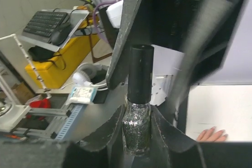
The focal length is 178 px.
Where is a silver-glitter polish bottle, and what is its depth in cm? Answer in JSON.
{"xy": [137, 131], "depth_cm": 10.7}
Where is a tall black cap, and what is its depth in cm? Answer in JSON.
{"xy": [140, 75], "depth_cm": 10.5}
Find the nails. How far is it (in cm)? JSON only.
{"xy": [214, 128], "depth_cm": 60.9}
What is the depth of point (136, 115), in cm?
10.9
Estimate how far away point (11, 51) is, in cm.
219.4
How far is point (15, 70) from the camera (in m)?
2.292
